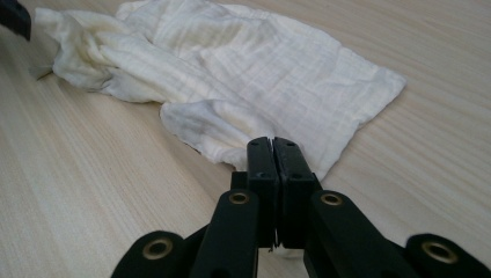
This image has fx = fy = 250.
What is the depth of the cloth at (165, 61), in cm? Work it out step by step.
Physical size ≈ 24.6 cm
Endpoints: (36, 18), (359, 126)
Size in pixels = sqrt((359 - 36)^2 + (126 - 18)^2) = 341 px
Distance = focal length * physical size / size in pixels = 250 * 24.6 / 341 = 18.0 cm
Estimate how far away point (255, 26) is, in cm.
22.1
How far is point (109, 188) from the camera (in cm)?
15.4
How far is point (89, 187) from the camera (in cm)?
15.5
